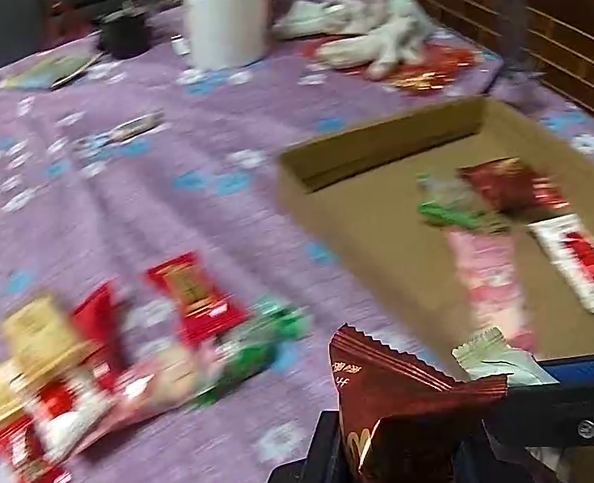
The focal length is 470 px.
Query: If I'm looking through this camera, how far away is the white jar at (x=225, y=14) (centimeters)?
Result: 44.2 centimeters
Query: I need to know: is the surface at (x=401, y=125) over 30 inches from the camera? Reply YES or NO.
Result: NO
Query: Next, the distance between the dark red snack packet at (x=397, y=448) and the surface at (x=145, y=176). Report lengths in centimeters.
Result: 30.0 centimeters
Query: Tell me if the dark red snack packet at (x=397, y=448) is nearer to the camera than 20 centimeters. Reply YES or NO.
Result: YES
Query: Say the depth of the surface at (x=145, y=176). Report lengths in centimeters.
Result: 34.2 centimeters
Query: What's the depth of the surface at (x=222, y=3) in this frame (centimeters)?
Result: 43.3 centimeters
